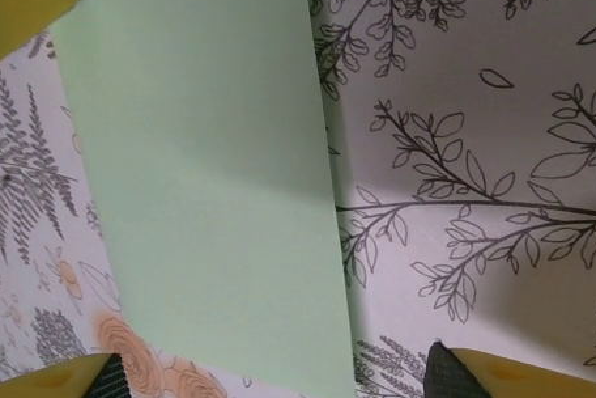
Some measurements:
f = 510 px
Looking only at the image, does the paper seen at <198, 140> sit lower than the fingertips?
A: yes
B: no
B

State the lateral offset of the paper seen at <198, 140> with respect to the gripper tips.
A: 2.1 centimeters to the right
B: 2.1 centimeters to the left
B

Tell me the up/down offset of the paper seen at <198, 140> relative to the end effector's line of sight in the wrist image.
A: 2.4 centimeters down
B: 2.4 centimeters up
B

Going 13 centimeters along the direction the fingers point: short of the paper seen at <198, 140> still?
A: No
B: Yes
A

